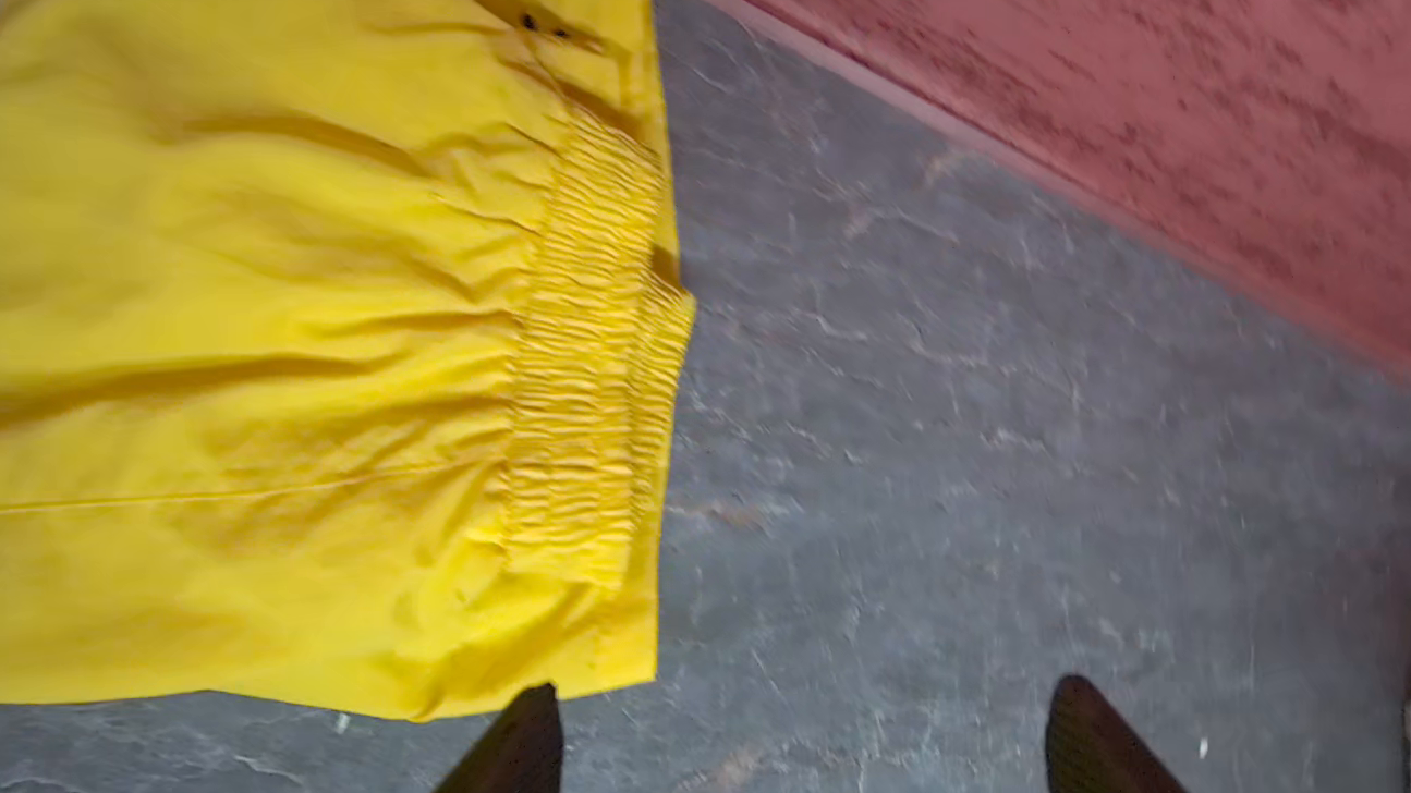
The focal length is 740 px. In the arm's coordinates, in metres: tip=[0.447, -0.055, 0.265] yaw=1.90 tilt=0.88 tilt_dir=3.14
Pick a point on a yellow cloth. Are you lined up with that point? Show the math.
Yellow cloth: pixel (247, 363)
Where the gripper would land, going straight down: (583, 635)
Offset right in the image ≈ -0.128 m
Offset up in the image ≈ 0.088 m
Image right, in the arm's axes = (cos(yaw), sin(yaw)) = (cos(1.90), sin(1.90)) = (-0.323, 0.946)
Image up, in the arm's axes = (-sin(yaw), cos(yaw)) = (-0.946, -0.323)
Move = offset right × image right + offset up × image up = -0.128 × (-0.323, 0.946) + 0.088 × (-0.946, -0.323) = (-0.042, -0.150) m
Target = tip + move = (0.447, -0.055) + (-0.042, -0.150) = (0.405, -0.205) m
Distance to move = √((-0.042)² + (-0.150)²) = 0.156 m
Lined up (within 0.02 m)? 0.156 ≥ 0.02, so no
